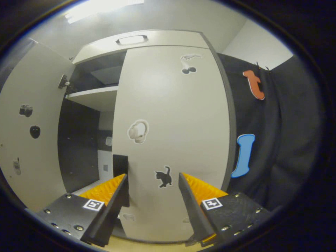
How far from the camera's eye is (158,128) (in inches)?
8.36

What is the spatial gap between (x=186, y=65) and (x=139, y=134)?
0.213 meters

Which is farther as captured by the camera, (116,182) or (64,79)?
(64,79)

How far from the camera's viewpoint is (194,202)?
3.02 inches

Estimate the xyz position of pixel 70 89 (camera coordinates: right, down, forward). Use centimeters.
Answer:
(-34.4, -15.6, 27.0)

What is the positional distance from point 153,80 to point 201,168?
0.231m

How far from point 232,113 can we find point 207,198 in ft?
0.668

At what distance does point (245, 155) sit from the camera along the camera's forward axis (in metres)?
0.544

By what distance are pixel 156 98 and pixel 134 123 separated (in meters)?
0.070

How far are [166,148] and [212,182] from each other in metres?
0.137

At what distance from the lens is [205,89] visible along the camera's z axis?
0.740 ft

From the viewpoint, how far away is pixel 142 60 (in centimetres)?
23.9

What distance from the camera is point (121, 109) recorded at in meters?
0.217

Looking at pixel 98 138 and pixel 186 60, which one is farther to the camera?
pixel 98 138

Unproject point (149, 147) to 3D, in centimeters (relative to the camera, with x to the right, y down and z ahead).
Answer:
(-3.4, 4.6, 20.8)

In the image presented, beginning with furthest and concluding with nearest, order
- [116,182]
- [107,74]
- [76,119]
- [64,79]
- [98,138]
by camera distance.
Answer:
1. [98,138]
2. [107,74]
3. [76,119]
4. [64,79]
5. [116,182]

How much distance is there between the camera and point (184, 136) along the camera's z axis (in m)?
0.212

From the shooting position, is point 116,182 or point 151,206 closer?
point 116,182

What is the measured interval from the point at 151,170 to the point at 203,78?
0.826 ft

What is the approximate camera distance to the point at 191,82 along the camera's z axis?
22.8 centimetres

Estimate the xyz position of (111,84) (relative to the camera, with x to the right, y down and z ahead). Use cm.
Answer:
(-30.0, -26.5, 52.3)

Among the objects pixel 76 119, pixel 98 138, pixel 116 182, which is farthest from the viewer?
pixel 98 138

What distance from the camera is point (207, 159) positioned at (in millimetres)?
207
